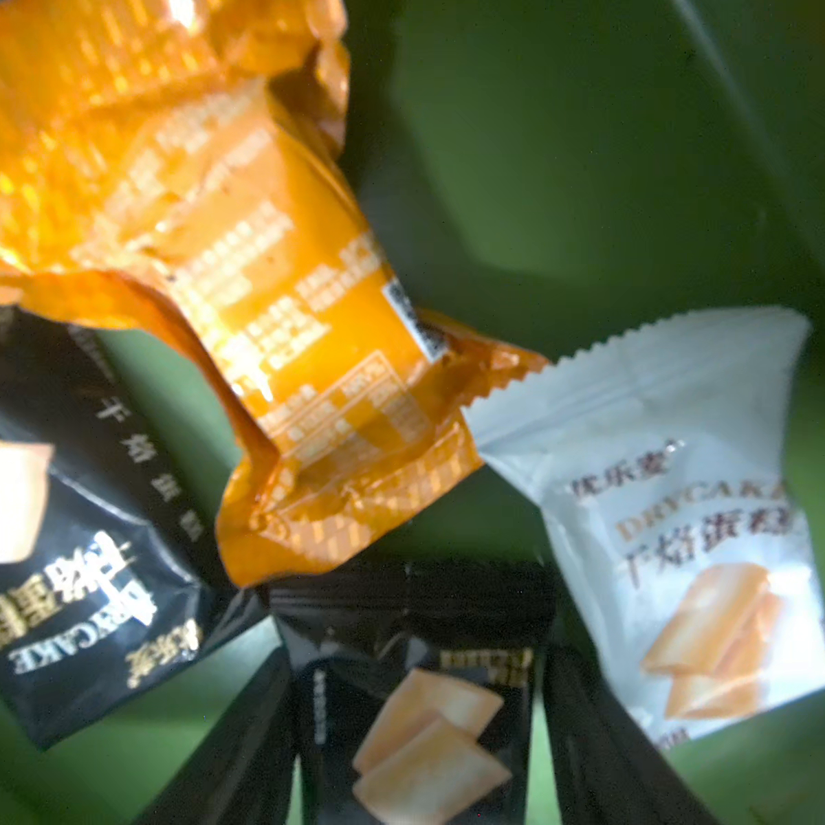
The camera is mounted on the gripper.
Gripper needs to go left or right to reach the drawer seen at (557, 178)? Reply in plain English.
Aligning the TCP with the drawer seen at (557, 178) requires a shift to the right.
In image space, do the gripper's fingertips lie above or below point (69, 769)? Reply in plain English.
The gripper's fingertips appear above point (69, 769) in the image.
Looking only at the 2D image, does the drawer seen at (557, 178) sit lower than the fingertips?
No.
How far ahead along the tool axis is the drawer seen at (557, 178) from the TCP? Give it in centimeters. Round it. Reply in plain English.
The fingertips would come level with the drawer seen at (557, 178) after a forward move of 3 centimeters.
